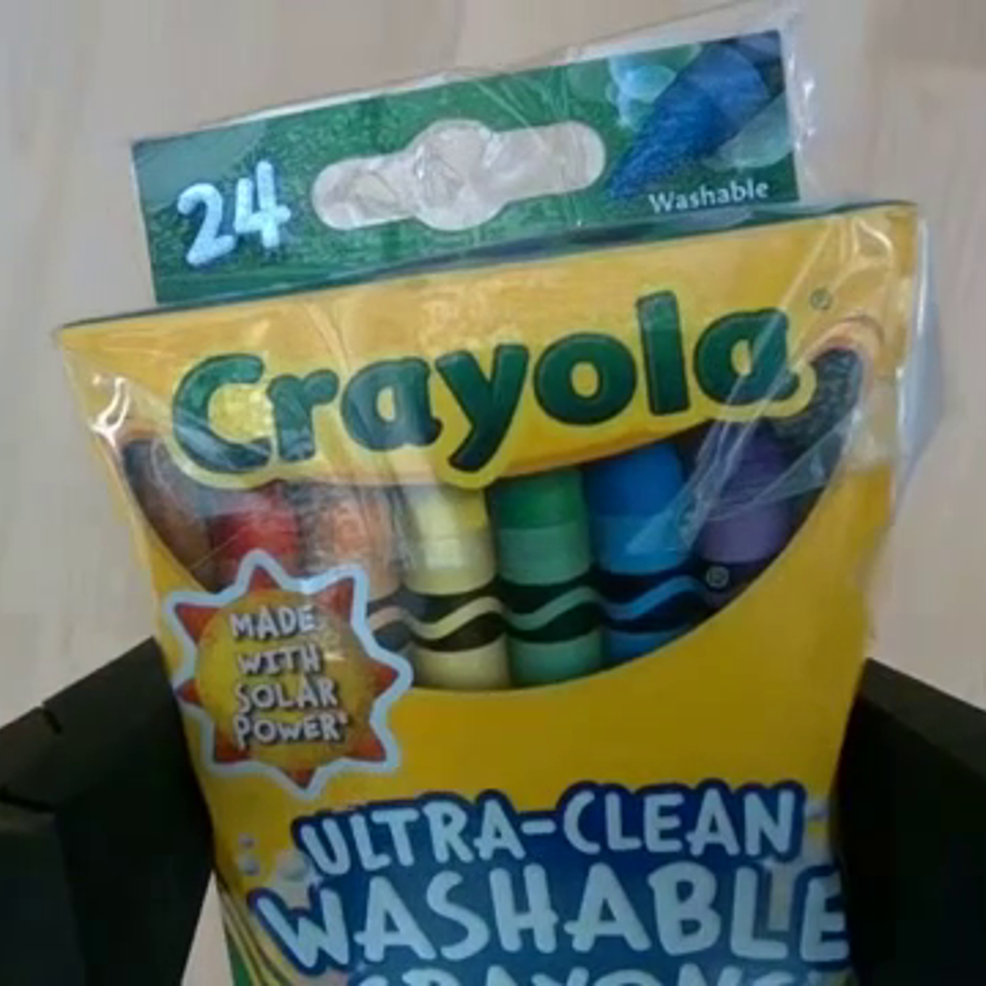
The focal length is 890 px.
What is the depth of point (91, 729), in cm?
7.2
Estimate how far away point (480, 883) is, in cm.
7.3
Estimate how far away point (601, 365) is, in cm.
6.6
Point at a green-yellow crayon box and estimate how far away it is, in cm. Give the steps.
Location: (508, 475)
Edge pixels: (164, 650), (863, 592)
Apparent size = √((863 - 164)² + (650 - 592)²) = 701 px
True size ≈ 5.6 cm
Depth = focal length × true size / apparent size = 890 × 5.6 / 701 = 7.1 cm
